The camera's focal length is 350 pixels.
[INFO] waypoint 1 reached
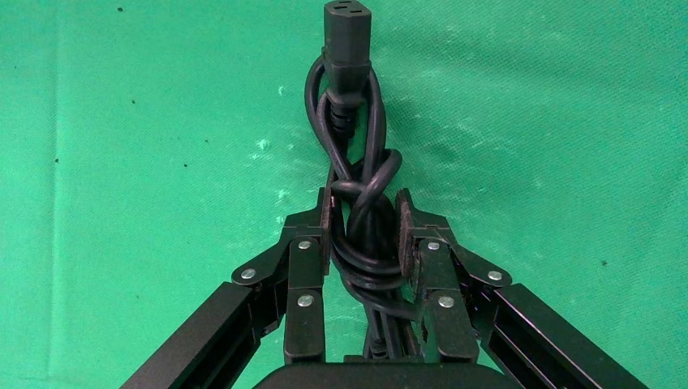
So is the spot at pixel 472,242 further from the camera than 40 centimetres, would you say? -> no
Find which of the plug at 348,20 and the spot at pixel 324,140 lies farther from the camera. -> spot at pixel 324,140
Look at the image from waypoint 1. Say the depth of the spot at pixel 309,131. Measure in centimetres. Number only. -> 17.9
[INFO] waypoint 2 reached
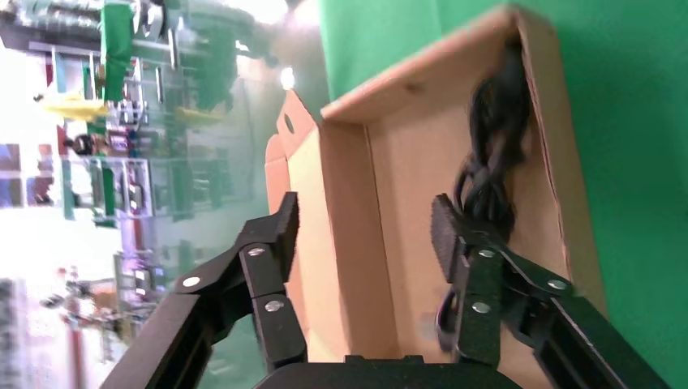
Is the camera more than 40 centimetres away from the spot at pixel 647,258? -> no
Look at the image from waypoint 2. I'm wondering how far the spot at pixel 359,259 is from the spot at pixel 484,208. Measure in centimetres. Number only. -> 14.0
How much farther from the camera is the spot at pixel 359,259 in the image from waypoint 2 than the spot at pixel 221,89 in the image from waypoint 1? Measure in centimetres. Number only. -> 15.1
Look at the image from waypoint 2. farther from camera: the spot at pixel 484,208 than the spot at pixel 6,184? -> no
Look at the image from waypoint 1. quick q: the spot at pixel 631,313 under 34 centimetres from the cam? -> yes
